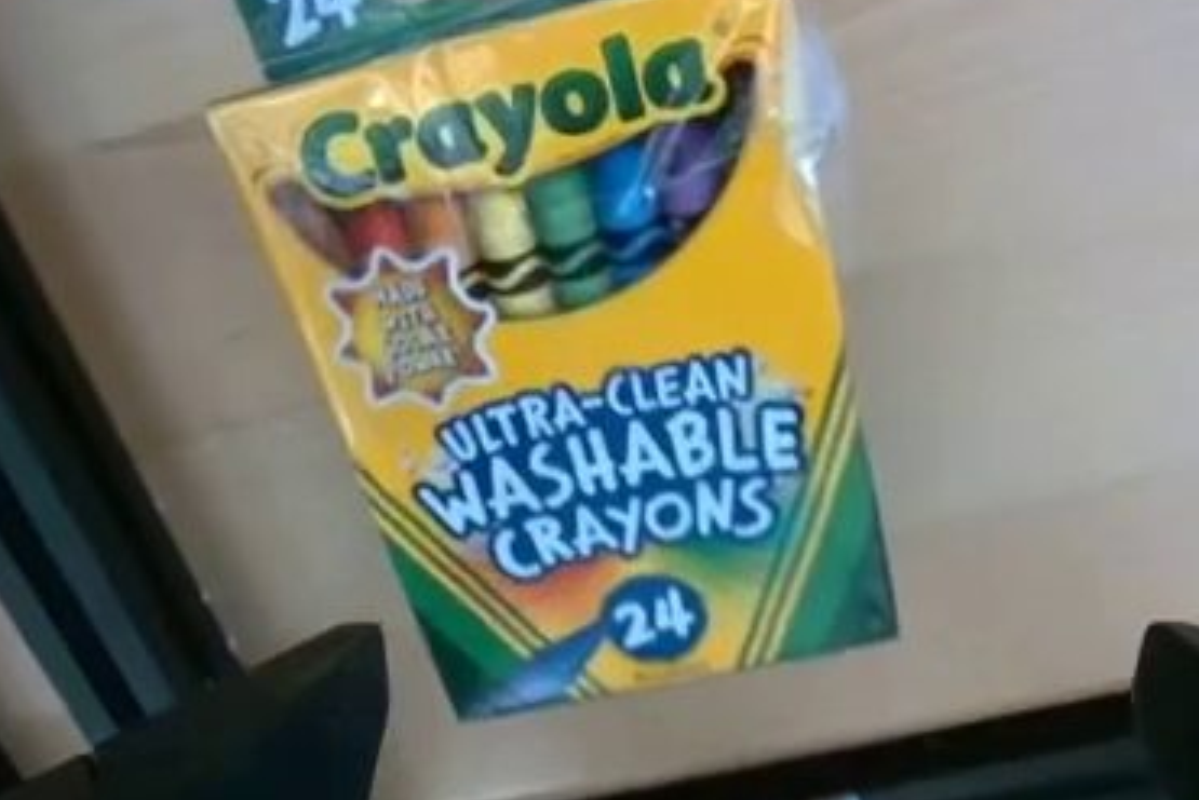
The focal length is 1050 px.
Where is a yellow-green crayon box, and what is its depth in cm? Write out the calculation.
Pixel: (558, 322)
Edges: (302, 332), (825, 236)
Apparent size = √((825 - 302)² + (332 - 236)²) = 532 px
Actual size ≈ 6.9 cm
Depth = focal length · actual size / apparent size = 1050 · 6.9 / 532 = 13.6 cm
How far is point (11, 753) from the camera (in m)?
0.209
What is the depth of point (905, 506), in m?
0.181
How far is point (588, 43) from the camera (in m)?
0.121
